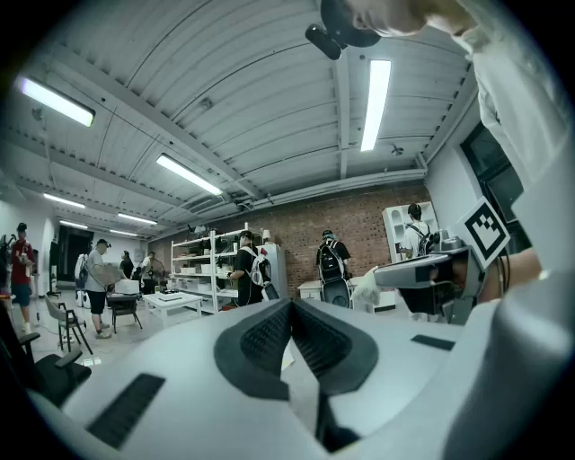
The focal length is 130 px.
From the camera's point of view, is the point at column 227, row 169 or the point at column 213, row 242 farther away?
point at column 213, row 242

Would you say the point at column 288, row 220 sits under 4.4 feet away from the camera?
Nope

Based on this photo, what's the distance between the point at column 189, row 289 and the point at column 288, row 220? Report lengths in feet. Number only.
10.1

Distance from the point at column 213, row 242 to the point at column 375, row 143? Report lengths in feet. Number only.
11.3

